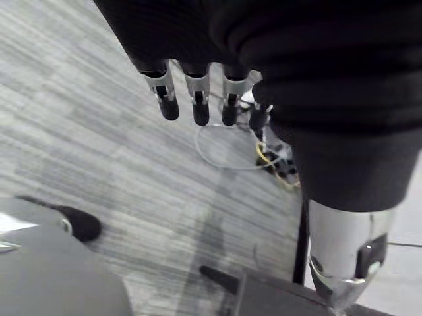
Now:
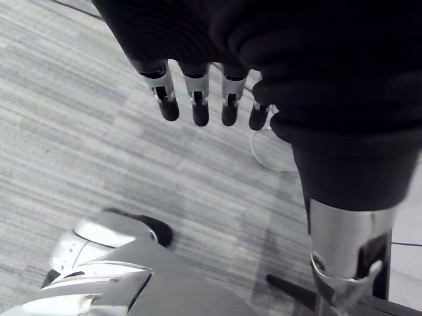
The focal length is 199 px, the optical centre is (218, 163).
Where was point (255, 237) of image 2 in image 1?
[192, 230]
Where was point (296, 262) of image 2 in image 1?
[230, 253]
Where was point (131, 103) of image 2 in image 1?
[59, 78]
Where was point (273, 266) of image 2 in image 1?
[207, 257]
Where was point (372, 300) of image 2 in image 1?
[280, 283]
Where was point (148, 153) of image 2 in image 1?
[76, 136]
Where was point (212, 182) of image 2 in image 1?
[152, 173]
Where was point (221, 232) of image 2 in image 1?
[157, 225]
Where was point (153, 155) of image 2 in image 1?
[83, 140]
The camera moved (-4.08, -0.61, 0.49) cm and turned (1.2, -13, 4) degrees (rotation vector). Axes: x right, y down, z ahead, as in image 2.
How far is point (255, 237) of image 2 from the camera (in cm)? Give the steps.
Same point in image 1: (192, 230)
Lens distortion: small
Corrected for the turn = (192, 230) rotated by (-1.2, 13, -4) degrees = (242, 235)
Parallax in x = 242 - 255 = -13 px
Pixels from centre = 242 - 218 = 24 px
Depth = (focal length · move right - pixels from centre · move ahead) / parallax = (199 · (-4.08) - 24 · 0.49) / (-13) = (-811.92 - 11.76) / (-13) = -823.68 / (-13) = 63.4 cm
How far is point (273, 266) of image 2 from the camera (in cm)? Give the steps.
Same point in image 1: (207, 257)
Lens distortion: small
Corrected for the turn = (207, 257) rotated by (-1.2, 13, -4) degrees = (260, 263)
Parallax in x = 260 - 273 = -13 px
Pixels from centre = 260 - 218 = 42 px
Depth = (focal length · move right - pixels from centre · move ahead) / parallax = (199 · (-4.08) - 42 · 0.49) / (-13) = (-811.92 - 20.58) / (-13) = -832.5 / (-13) = 64.0 cm
